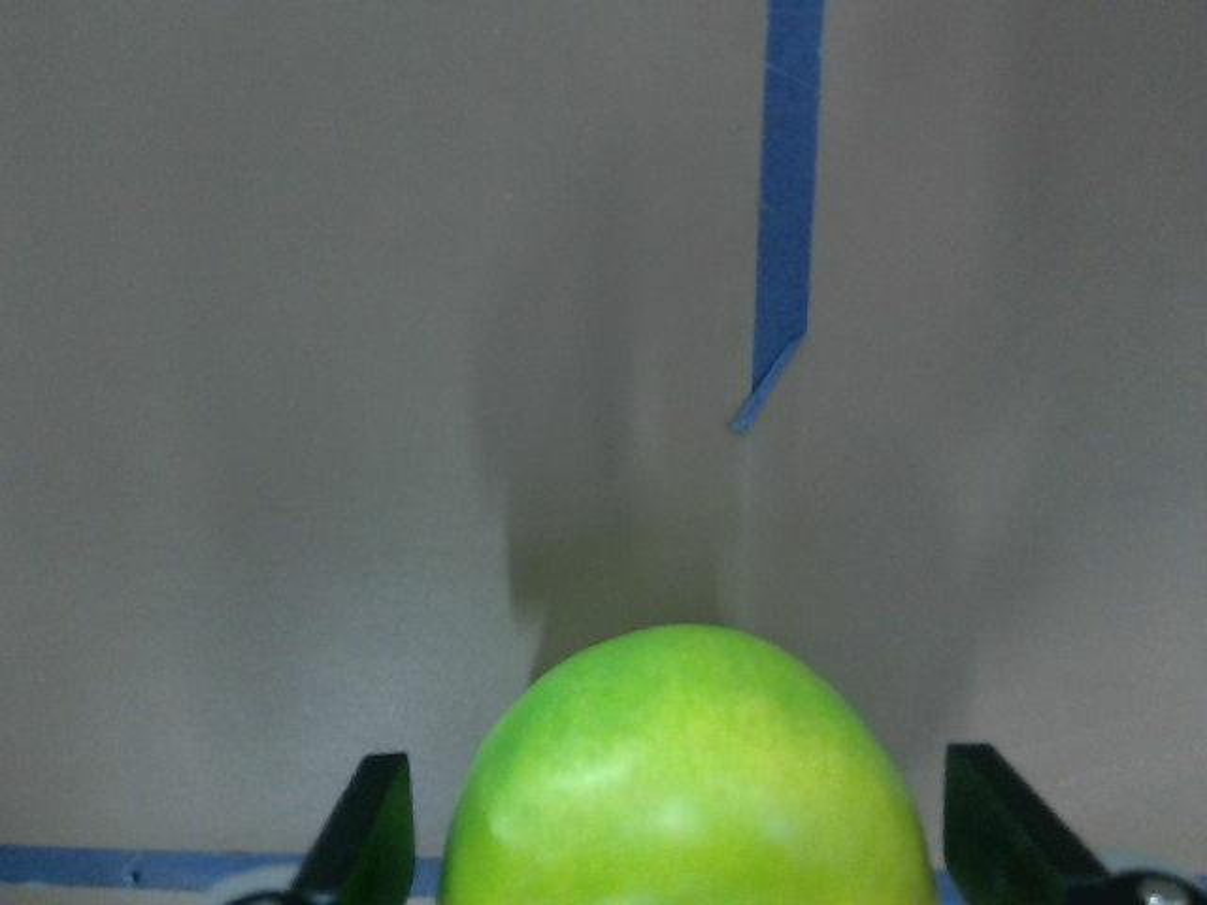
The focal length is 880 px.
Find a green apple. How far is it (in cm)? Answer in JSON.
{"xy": [681, 764], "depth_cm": 13.4}
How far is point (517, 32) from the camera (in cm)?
15.4
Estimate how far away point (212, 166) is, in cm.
16.1
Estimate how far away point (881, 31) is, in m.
0.151
